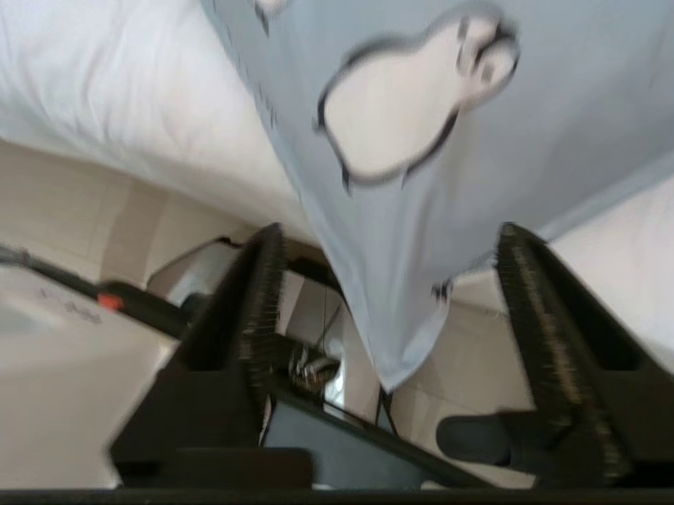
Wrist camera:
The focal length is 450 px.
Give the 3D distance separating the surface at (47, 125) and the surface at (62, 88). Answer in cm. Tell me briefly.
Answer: The 3D distance between the surface at (47, 125) and the surface at (62, 88) comes to 6.1 cm.
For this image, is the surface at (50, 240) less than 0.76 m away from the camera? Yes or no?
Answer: no
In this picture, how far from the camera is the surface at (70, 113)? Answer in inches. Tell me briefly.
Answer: The camera is separated from the surface at (70, 113) by 18.0 in.
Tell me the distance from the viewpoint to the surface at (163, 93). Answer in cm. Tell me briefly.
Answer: The surface at (163, 93) has a depth from the camera of 42.1 cm.
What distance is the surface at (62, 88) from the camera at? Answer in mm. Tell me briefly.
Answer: The depth of the surface at (62, 88) is 454 mm.
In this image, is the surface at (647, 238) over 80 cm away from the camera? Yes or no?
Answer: no
